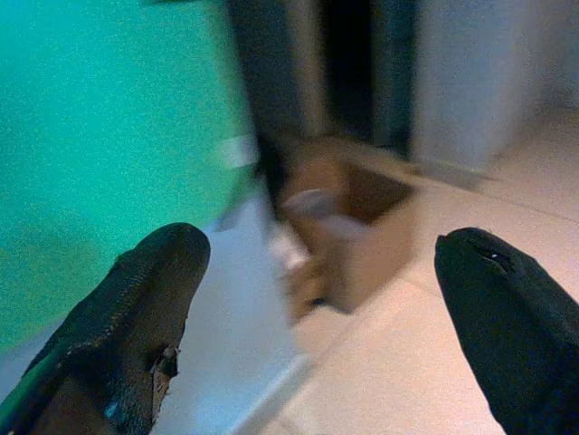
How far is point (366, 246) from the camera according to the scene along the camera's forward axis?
895 mm

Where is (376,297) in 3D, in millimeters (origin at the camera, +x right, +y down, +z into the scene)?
(233, 222, 1018)

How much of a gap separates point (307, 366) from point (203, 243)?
2.761ft

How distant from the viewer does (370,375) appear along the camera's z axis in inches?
34.35

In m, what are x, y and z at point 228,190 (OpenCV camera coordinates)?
(-0.092, -0.038, 0.531)

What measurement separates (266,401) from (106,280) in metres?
0.838

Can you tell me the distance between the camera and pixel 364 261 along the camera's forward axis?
91.6 centimetres

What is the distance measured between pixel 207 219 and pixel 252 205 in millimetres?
80

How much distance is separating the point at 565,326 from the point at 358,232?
96.3 centimetres

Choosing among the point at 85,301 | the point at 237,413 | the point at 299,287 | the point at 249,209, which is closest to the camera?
the point at 85,301

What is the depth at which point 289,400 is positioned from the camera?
866mm

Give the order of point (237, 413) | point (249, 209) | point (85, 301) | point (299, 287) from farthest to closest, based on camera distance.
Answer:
1. point (299, 287)
2. point (237, 413)
3. point (249, 209)
4. point (85, 301)

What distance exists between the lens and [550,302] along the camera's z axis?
0.216 ft

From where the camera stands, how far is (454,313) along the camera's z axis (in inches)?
3.73

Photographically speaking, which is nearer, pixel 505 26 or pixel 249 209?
pixel 249 209

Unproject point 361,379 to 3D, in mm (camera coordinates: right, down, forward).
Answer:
(163, 384, 872)

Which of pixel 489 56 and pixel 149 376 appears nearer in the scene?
pixel 149 376

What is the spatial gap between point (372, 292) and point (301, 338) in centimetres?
22.7

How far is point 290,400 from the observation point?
0.869 meters

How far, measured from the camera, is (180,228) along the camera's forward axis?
94mm

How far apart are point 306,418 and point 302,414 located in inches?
0.46

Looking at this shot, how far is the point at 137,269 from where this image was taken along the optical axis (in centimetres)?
7.2

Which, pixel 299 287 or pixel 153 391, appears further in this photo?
pixel 299 287
